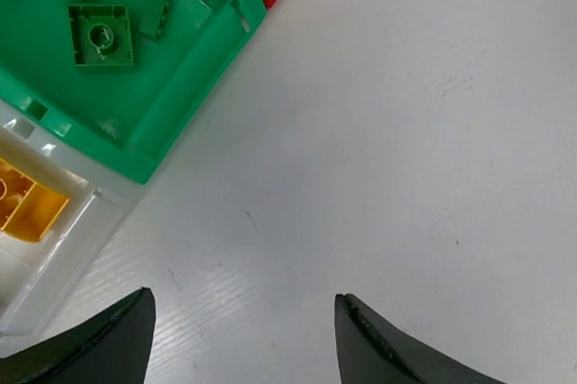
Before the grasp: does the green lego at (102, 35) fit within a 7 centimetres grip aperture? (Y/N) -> Y
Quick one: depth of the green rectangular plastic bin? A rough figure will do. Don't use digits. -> Twenty-seven centimetres
